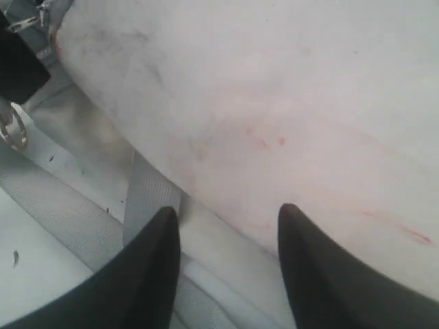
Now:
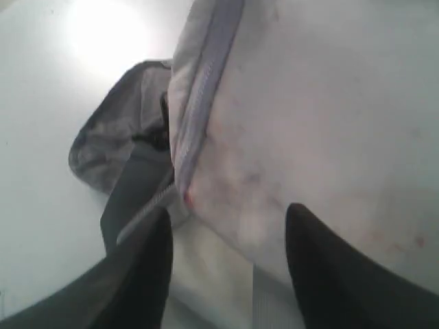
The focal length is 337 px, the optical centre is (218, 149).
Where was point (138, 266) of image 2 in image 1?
on the gripper
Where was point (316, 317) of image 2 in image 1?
on the gripper
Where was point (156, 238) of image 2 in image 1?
on the gripper
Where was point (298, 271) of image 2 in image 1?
on the gripper
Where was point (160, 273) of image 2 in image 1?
on the gripper
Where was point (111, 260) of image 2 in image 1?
on the gripper
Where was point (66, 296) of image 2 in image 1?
on the gripper
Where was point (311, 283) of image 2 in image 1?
on the gripper
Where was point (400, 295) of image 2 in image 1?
on the gripper
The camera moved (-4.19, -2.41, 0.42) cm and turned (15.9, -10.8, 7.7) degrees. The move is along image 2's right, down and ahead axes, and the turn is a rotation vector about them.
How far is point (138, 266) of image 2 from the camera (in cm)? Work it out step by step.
In image 1: it moves with the camera, so can't triangulate
Depth by eye ~ 8.3 cm
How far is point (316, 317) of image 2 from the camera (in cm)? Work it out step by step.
In image 1: it moves with the camera, so can't triangulate
Depth by eye ~ 8.8 cm
